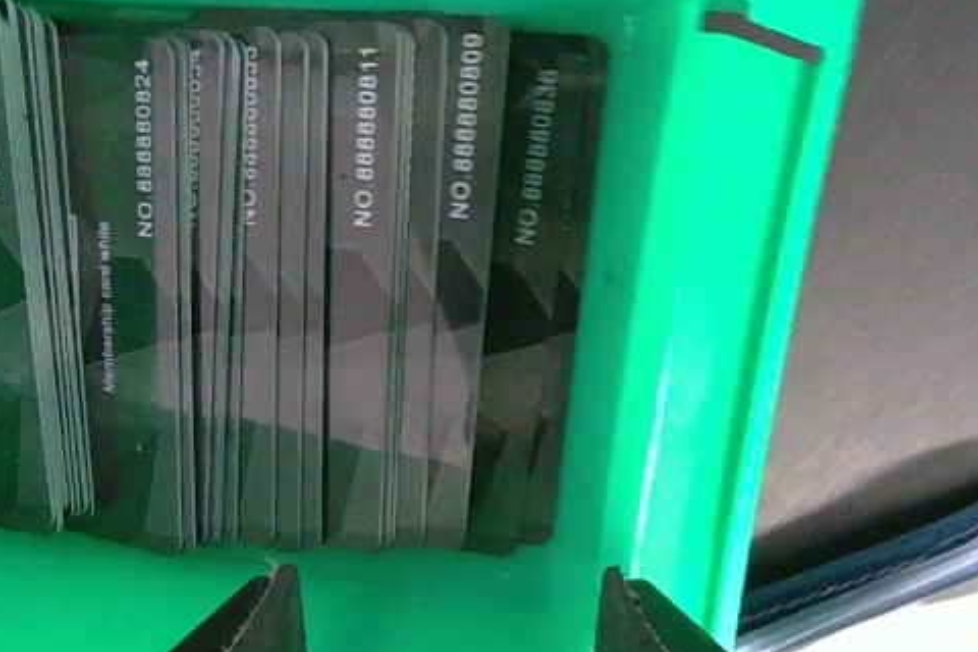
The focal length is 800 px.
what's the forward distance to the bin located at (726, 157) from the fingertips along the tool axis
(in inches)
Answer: 0.6
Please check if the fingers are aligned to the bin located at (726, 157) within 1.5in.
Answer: No.
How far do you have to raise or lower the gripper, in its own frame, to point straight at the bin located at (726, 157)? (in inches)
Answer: 2.0 up
